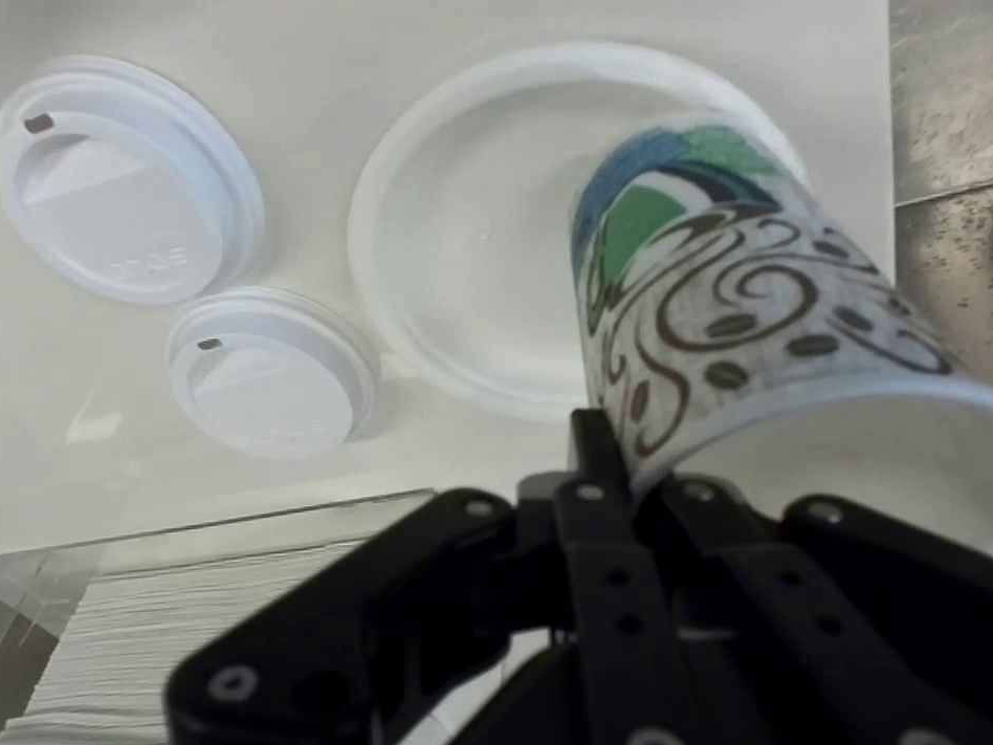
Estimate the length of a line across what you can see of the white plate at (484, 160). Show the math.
Real span: about 13.9 cm
Opposite edges: (401, 355), (686, 61)
Apparent span = sqrt((686 - 401)^2 + (355 - 61)^2) = 409 px
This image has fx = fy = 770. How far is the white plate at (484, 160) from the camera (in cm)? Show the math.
Depth = focal length * real span / apparent span = 770 * 13.9 / 409 = 26.2 cm
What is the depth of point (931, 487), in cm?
15.8
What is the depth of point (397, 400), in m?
0.327
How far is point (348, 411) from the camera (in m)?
0.310
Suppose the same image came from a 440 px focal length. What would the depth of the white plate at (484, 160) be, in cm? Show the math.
Depth = focal length * real span / apparent span = 440 * 13.9 / 409 = 15.0 cm
